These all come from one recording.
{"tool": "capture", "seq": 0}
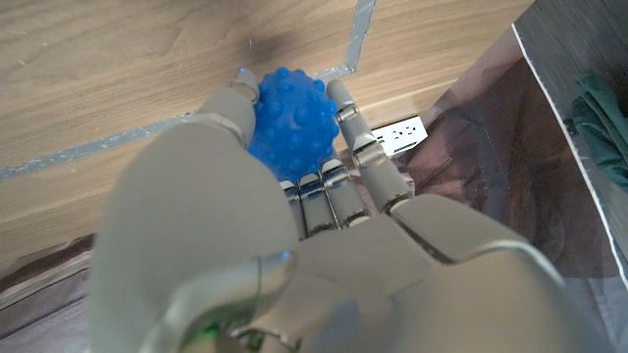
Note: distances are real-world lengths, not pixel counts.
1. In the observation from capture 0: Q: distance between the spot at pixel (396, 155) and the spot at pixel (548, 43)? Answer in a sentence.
Taking depth into account, the spot at pixel (396, 155) and the spot at pixel (548, 43) are 137.3 centimeters apart.
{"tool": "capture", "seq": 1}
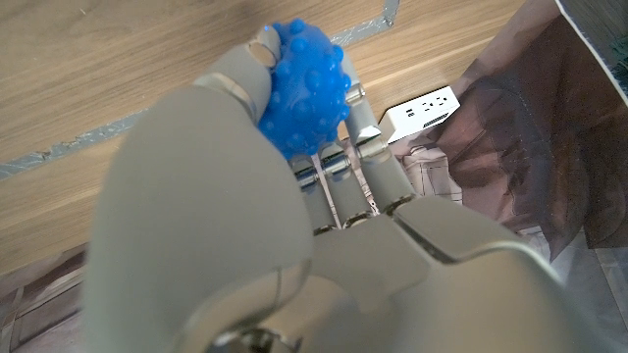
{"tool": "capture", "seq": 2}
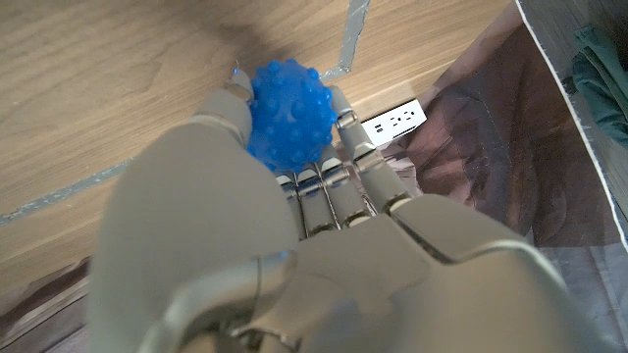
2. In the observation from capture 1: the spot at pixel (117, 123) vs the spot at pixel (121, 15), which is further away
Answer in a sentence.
Out of the spot at pixel (117, 123) and the spot at pixel (121, 15), the one further from the camera is the spot at pixel (117, 123).
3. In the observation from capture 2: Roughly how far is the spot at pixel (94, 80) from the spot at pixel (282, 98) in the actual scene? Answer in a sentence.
The distance separating the spot at pixel (94, 80) and the spot at pixel (282, 98) is roughly 11.2 centimeters.
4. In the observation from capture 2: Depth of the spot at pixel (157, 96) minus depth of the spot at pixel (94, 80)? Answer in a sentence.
The distance from the camera to the spot at pixel (157, 96) exceeds that to the spot at pixel (94, 80) by 3.1 centimeters.
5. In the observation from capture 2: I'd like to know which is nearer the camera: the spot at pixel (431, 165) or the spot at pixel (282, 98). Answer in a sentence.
From the camera's viewpoint, the closer of the spot at pixel (431, 165) and the spot at pixel (282, 98) is the spot at pixel (282, 98).
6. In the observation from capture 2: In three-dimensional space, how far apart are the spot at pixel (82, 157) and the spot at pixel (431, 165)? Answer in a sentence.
A straight line from the spot at pixel (82, 157) to the spot at pixel (431, 165) would be 58.7 centimeters long.
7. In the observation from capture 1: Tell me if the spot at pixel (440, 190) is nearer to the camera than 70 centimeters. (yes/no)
yes
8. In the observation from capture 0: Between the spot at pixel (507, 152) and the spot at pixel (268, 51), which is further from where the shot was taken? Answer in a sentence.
Comparing how far the spot at pixel (268, 51) and the spot at pixel (507, 152) are from the camera, the farther is the spot at pixel (507, 152).
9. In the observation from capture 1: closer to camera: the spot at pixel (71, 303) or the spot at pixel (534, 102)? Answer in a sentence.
The spot at pixel (71, 303) and the spot at pixel (534, 102) differ in depth, and the closer of them is the spot at pixel (71, 303).
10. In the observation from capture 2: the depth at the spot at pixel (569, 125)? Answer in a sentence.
The camera is separated from the spot at pixel (569, 125) by 41.7 centimeters.
